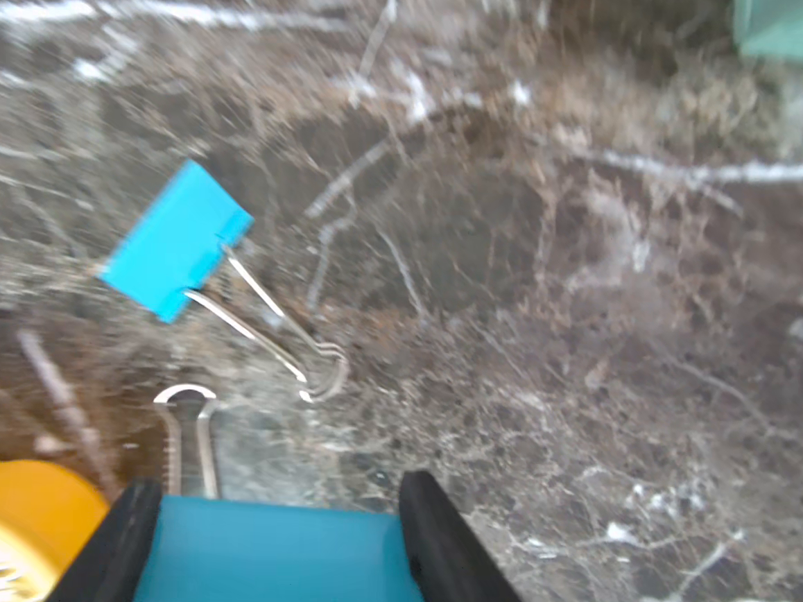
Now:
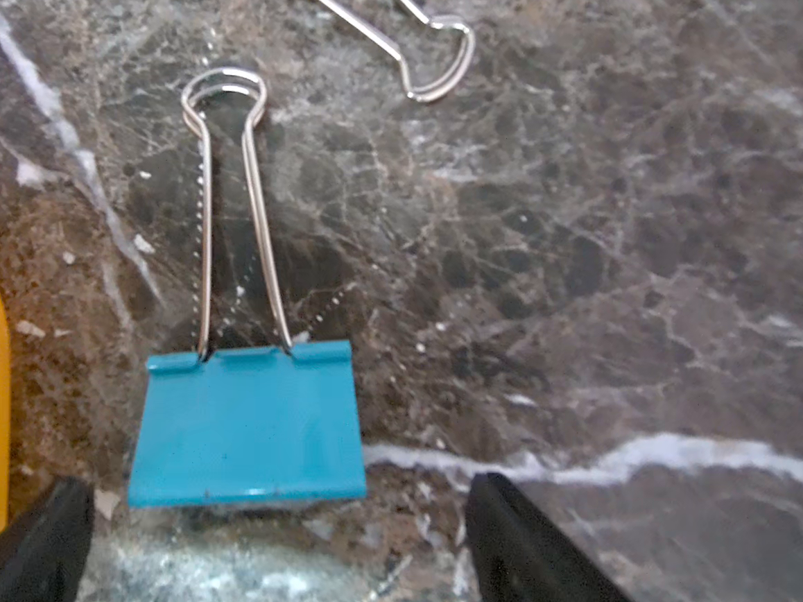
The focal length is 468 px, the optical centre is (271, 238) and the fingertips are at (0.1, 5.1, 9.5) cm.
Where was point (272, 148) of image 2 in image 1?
[218, 427]
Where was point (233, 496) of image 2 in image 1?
out of view
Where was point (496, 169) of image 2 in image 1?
[362, 443]
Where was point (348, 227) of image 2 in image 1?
[268, 482]
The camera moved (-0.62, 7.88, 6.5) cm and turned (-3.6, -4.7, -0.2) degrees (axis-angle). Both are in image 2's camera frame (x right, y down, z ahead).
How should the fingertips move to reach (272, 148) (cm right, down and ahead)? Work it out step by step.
Match in image 1: (218, 427)
Lens distortion: small, but non-square pixels can throw off triangulation
Depth by eye ≈ 12.1 cm
Right of the camera = (x - centre x) * depth / focal length = (272 - 271) * 12.1 / 468 = 0.0 cm
Down from the camera = (y - centre y) * depth / focal length = (148 - 238) * 12.1 / 468 = -2.3 cm
Offset = (right, down, depth) - fingertips = (0.0, -2.3, 12.1) - (0.1, 5.1, 9.5) = (-0.1, -7.4, 2.6) cm
Is that point where the fingertips would close? no
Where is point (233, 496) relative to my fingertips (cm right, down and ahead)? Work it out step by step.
Match in image 1: out of view, so can't triangulate
Depth by eye ≈ 9.6 cm
Right of the camera ≈ -0.8 cm
Down from the camera ≈ 5.0 cm
Offset = (right, down, depth) - fingertips = (-0.8, 5.0, 9.6) - (0.1, 5.1, 9.5) = (-0.9, -0.1, 0.1) cm
Is that point where the fingertips would close? yes
